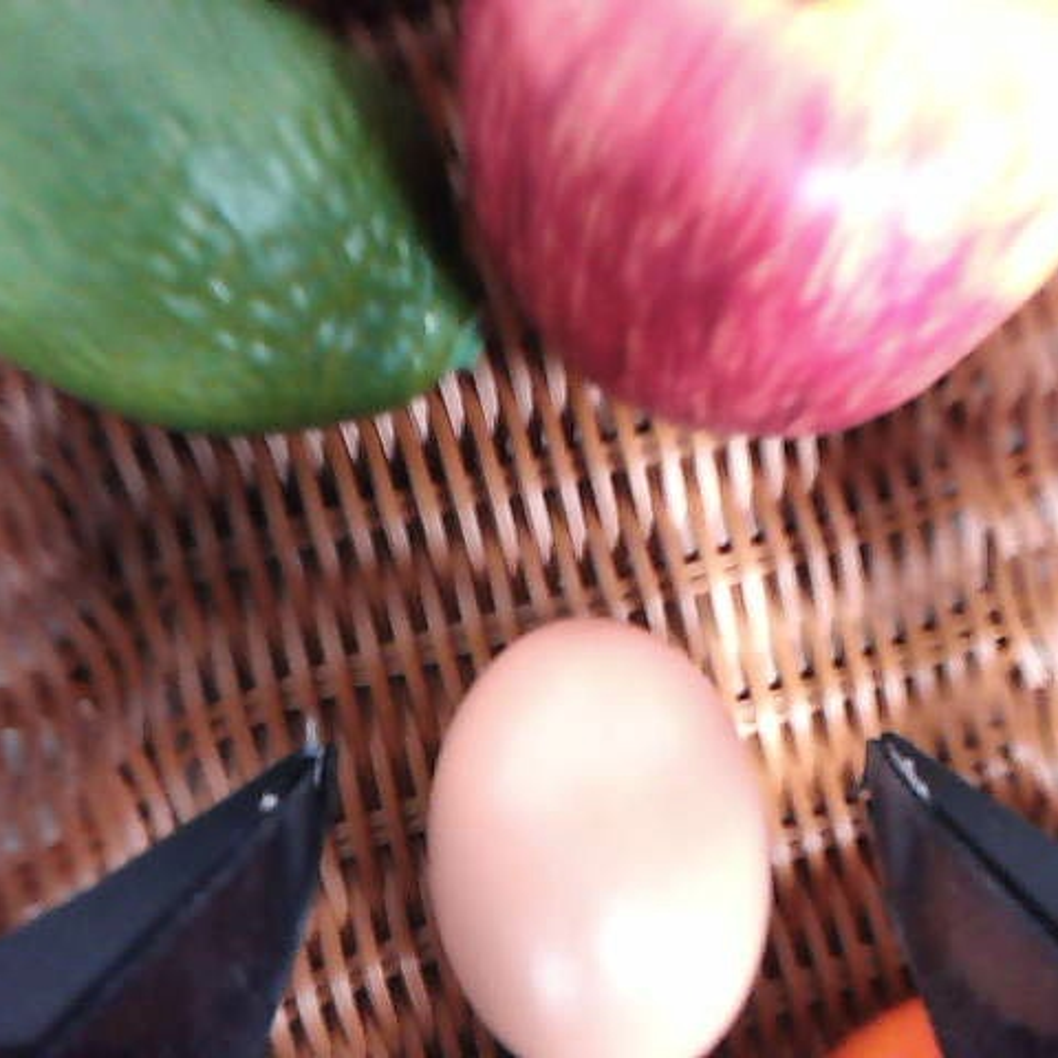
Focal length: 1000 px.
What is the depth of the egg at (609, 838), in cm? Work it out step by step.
True span ≈ 4.1 cm
Edges: (428, 838), (765, 838)
Span in the image = 765 - 428 = 337 px
Distance from the camera = focal length · true span / span in the image = 1000 · 4.1 / 337 = 12.2 cm
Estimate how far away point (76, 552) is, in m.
0.14
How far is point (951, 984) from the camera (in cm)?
10.1
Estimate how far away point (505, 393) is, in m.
0.15
